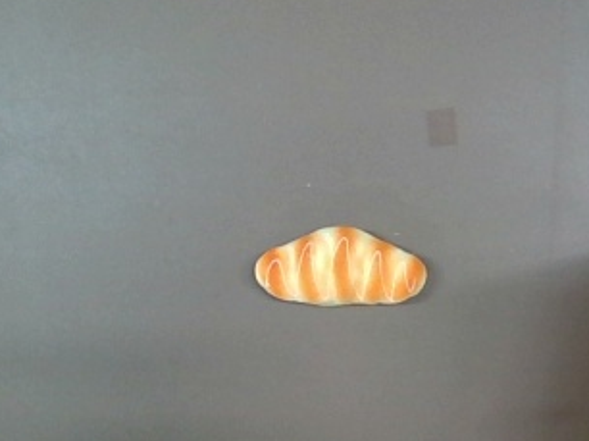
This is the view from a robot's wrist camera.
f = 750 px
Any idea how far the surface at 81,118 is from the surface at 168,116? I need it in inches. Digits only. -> 2.8
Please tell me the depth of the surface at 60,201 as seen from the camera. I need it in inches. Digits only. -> 26.0
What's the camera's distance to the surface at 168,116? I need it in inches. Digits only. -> 25.5
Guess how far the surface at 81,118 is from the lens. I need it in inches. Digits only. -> 25.9
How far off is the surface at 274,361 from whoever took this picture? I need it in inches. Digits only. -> 24.8
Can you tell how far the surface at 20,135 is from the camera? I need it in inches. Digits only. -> 26.3
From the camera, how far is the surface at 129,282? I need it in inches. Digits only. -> 25.6
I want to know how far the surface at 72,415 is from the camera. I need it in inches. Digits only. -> 25.9
